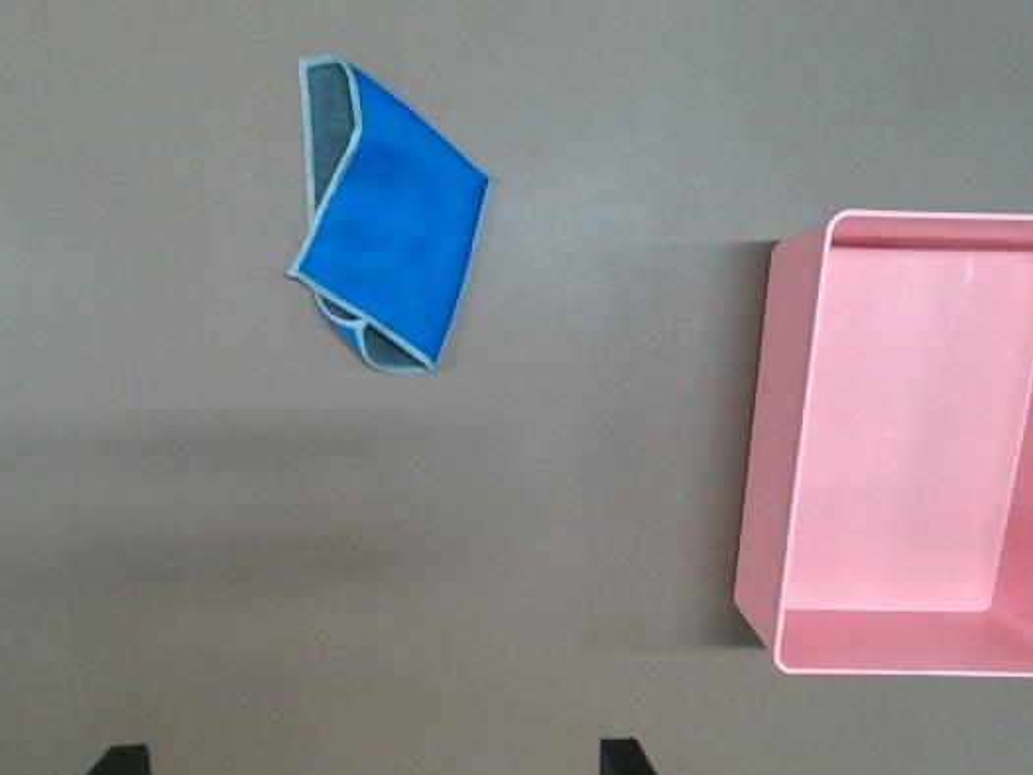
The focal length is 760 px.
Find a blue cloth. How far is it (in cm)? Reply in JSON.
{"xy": [396, 197], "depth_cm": 57.1}
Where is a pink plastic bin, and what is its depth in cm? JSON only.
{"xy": [900, 532], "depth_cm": 62.6}
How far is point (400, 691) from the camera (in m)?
0.661
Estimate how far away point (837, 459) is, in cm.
61.3
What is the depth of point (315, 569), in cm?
63.8
